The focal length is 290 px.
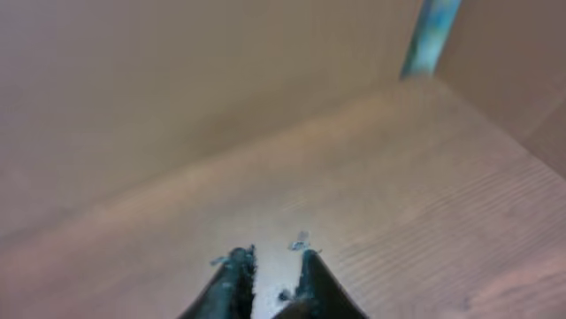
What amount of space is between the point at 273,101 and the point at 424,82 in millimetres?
328

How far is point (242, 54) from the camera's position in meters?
0.411

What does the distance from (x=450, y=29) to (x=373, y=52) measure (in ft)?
0.478

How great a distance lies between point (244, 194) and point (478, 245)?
1.156 feet

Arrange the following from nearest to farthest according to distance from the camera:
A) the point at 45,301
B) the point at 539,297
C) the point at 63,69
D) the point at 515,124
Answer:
the point at 63,69, the point at 539,297, the point at 45,301, the point at 515,124

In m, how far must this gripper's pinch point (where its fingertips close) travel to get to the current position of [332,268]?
0.334

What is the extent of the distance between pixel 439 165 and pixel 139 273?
0.504m

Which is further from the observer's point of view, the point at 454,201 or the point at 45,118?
the point at 454,201

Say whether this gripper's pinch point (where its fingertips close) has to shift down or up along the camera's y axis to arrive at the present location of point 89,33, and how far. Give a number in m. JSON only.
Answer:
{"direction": "up", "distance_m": 0.171}

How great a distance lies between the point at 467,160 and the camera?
47.4 centimetres

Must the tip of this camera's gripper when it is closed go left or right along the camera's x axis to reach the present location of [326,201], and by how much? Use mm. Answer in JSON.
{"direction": "right", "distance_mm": 74}

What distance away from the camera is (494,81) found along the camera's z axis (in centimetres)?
48.4

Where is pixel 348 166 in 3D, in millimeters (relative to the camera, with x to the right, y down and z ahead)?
(116, 14, 494)

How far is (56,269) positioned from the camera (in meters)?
0.441

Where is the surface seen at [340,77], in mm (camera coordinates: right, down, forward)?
(109, -148, 528)

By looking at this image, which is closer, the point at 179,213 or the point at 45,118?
the point at 45,118

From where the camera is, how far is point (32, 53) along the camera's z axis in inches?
11.90

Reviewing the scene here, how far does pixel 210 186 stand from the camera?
500 millimetres

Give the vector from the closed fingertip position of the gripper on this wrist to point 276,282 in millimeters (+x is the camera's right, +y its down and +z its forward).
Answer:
(-6, 137, 302)

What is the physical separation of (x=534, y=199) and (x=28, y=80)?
0.686 meters

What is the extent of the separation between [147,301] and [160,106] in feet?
0.904

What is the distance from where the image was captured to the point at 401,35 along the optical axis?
0.520 meters

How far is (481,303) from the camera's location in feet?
1.165

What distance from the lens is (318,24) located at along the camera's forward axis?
42.8cm

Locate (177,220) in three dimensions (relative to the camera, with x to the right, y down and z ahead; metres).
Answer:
(-0.169, 0.101, 0.468)

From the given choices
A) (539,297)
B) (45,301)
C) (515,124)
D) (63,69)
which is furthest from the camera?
(515,124)

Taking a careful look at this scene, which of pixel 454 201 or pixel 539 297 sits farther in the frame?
pixel 454 201
